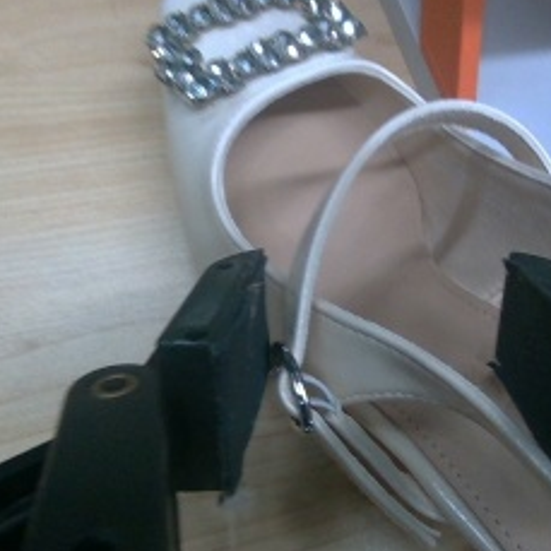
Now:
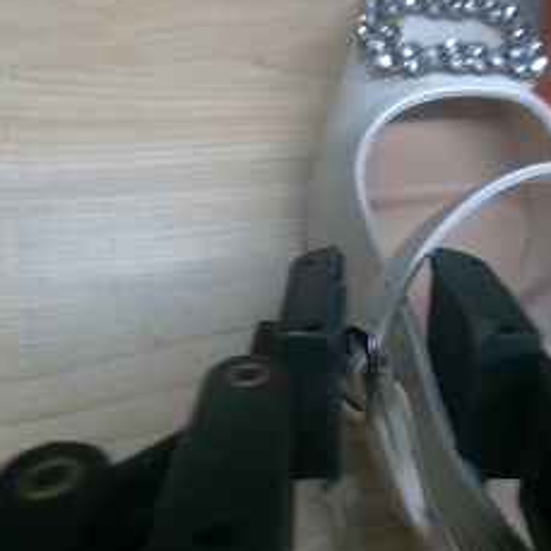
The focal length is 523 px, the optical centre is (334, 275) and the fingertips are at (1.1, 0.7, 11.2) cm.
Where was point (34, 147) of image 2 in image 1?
out of view
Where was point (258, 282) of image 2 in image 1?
[138, 278]
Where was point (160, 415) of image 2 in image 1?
[31, 418]
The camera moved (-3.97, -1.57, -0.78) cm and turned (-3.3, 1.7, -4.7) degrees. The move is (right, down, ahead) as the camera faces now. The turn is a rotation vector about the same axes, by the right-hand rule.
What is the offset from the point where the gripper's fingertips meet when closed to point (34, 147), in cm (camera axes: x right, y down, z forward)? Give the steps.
Match in image 1: out of view, so can't triangulate
Depth ≈ 16.3 cm
Right of the camera = (x − centre x) × depth / focal length = (34 − 334) × 16.3 / 523 = -9.3 cm
Down from the camera = (y − centre y) × depth / focal length = (147 − 275) × 16.3 / 523 = -4.0 cm
Offset = (right, down, depth) − fingertips = (-9.3, -4.0, 16.3) − (1.1, 0.7, 11.2) = (-10.4, -4.7, 5.1) cm
Would closing now pinch that exact spot? no
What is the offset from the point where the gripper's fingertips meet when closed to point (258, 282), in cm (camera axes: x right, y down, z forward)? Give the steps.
Match in image 1: (138, 278)
Lens distortion: small
Corrected for the turn = (138, 278) rotated by (3.3, -1.7, 4.7) degrees = (121, 231)
Shift in x = 121 − 258 = -137 px
Pixels from centre = 121 − 334 = -213 px
Depth = (focal length × move right − pixels from centre × move ahead) / shift = (523 × (-3.97) − (-213) × (-0.78)) / (-137) = (-2076.31 − 166.14) / (-137) = -2242.45 / (-137) = 16.4 cm
Right of the camera = (x − centre x) × depth / focal length = (258 − 334) × 16.4 / 523 = -2.4 cm
Down from the camera = (y − centre y) × depth / focal length = (282 − 275) × 16.4 / 523 = 0.2 cm
Offset = (right, down, depth) − fingertips = (-2.4, 0.2, 16.4) − (1.1, 0.7, 11.2) = (-3.5, -0.5, 5.2) cm
Would closing now pinch that exact spot? no
